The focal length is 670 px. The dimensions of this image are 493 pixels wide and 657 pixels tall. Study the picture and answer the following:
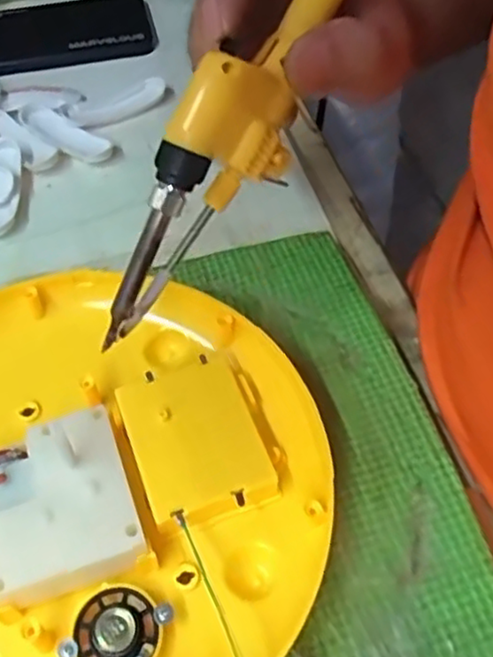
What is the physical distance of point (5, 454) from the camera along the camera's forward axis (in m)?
0.246

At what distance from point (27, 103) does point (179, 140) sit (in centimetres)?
23.9

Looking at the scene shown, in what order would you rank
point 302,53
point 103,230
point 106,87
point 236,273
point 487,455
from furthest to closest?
point 106,87, point 103,230, point 236,273, point 487,455, point 302,53

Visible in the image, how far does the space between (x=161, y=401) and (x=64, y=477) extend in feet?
0.159

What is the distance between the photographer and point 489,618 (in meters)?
0.251

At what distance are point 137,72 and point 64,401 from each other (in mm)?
269

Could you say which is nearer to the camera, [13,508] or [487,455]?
[13,508]

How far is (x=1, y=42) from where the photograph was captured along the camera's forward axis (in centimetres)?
47.3

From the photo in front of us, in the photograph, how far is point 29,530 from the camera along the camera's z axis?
225 mm

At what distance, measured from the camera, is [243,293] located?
0.331m

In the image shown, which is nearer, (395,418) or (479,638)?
(479,638)

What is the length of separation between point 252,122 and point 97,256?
157 millimetres

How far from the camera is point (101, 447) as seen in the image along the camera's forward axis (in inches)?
9.56

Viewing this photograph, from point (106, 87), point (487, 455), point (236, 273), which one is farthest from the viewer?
point (106, 87)

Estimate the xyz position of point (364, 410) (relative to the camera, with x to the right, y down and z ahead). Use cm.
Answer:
(5.0, 3.5, 29.7)

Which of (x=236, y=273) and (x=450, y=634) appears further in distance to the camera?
(x=236, y=273)

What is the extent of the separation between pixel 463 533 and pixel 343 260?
14.1 centimetres

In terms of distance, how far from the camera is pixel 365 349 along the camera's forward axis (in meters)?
0.315

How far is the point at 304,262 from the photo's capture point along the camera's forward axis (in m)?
0.340

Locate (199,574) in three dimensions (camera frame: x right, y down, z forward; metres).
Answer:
(-0.018, 0.088, 0.246)

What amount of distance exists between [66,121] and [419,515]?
12.21 inches

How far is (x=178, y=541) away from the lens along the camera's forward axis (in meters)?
0.253

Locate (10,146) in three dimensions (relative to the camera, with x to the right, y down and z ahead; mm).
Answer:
(-144, -112, 392)
